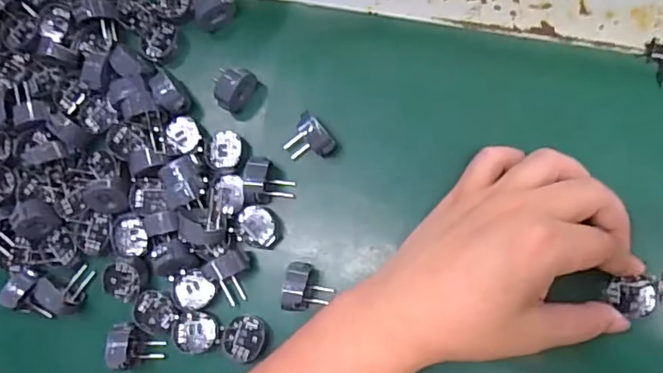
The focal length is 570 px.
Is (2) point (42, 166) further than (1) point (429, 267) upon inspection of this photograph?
Yes

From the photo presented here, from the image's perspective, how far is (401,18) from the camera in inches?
14.78

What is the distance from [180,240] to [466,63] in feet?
0.706

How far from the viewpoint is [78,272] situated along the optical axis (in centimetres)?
38.3

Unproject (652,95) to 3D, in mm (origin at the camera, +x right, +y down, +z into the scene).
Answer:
(196, -56, 347)

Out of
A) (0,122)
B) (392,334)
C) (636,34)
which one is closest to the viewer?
(392,334)

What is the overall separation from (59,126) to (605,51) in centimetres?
35.4

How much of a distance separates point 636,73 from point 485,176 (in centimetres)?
11.8

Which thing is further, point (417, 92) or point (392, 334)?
point (417, 92)

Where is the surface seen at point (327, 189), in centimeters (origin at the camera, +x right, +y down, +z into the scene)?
(-0.3, 0.2, 37.0)

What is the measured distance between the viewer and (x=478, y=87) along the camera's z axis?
0.371 metres

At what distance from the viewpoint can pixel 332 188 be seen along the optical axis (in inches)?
14.58

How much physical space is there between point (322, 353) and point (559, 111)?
213 millimetres

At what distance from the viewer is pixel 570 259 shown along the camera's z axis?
28.6 centimetres

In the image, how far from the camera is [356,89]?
1.235 ft

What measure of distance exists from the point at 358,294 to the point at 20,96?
10.67 inches

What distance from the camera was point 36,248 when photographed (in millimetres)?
383

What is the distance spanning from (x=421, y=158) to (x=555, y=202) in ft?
0.342

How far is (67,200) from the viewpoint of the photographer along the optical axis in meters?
0.381

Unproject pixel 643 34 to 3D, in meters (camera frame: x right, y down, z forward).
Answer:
(0.192, -0.094, 0.349)

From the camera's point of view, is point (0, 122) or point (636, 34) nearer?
point (636, 34)

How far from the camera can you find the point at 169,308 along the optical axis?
36.3 centimetres

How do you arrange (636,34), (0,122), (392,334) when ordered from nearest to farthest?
(392,334) → (636,34) → (0,122)
